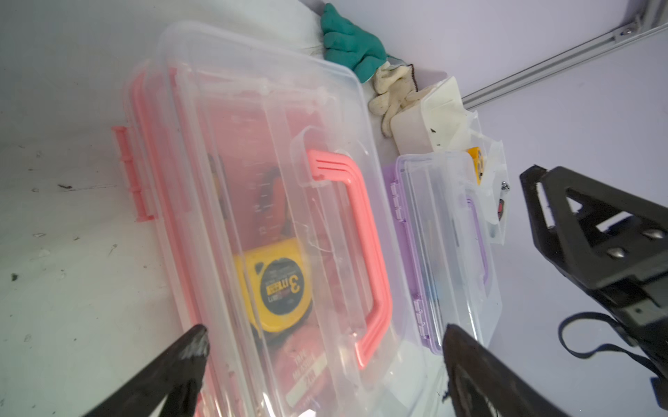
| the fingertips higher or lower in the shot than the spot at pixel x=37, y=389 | higher |
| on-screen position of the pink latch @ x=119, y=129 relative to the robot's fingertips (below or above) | above |
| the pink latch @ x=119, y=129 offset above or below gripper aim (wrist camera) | 5.7 centimetres up |
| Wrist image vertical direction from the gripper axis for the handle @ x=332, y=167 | up |
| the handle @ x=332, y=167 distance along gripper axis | 6.9 centimetres |
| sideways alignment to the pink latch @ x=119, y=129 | 15.8 centimetres left |
